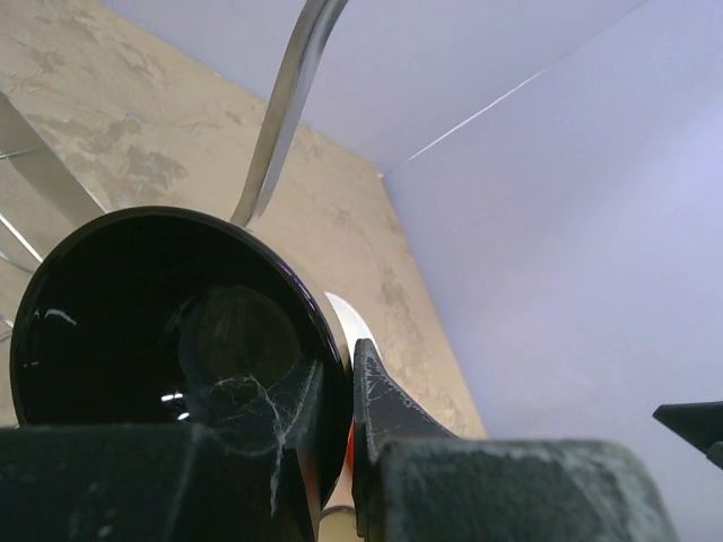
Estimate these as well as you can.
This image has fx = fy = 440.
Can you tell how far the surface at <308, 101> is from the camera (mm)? 668 millimeters
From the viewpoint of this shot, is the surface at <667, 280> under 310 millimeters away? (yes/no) no
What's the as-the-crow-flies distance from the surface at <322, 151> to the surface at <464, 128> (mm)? 323 millimeters
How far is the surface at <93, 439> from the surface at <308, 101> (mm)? 697 millimeters
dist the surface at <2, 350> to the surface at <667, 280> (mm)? 790 millimeters
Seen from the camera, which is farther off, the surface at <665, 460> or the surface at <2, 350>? the surface at <665, 460>
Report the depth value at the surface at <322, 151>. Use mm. 718 millimeters
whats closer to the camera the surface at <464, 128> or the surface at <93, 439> the surface at <93, 439>
